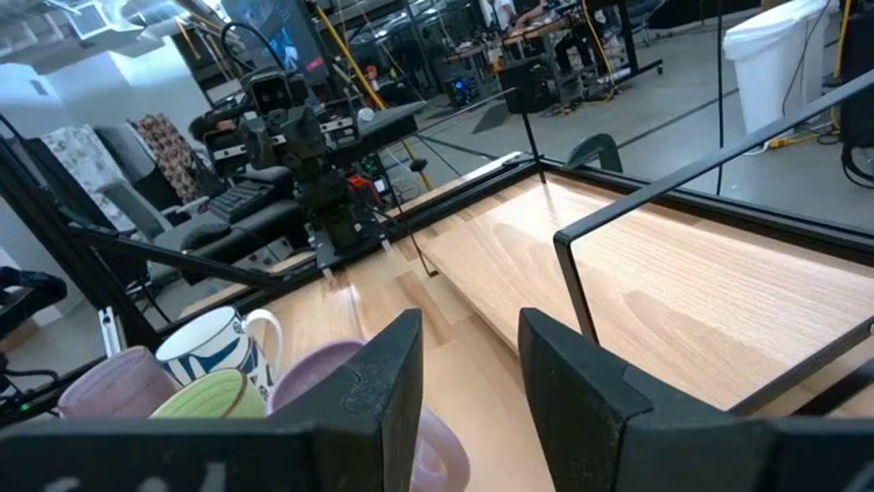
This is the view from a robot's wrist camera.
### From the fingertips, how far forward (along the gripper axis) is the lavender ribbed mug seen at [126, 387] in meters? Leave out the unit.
0.25

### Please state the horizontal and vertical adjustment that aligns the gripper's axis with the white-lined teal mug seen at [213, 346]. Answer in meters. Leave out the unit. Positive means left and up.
+0.22, -0.17

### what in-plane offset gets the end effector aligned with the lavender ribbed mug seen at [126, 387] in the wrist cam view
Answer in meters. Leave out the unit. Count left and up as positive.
+0.30, -0.22

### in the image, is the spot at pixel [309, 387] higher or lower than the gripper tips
lower

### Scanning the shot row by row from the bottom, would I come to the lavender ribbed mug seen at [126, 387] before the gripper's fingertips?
yes

